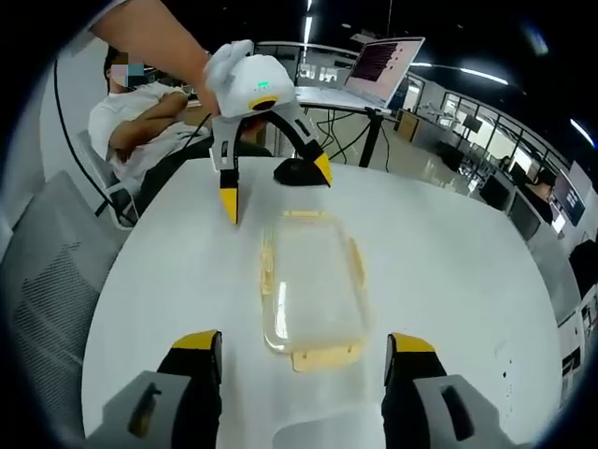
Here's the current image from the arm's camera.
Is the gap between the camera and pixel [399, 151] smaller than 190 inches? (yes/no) yes
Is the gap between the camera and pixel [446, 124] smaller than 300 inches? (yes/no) yes
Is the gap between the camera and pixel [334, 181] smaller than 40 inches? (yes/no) yes
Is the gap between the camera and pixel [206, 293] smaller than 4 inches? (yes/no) no
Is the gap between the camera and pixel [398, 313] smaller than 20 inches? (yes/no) yes
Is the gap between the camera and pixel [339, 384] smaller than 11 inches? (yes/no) yes
